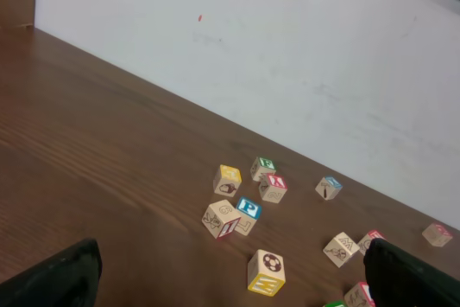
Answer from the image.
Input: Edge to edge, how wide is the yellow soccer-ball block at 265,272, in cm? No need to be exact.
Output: 4 cm.
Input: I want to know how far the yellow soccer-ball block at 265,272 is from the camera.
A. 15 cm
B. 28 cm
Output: B
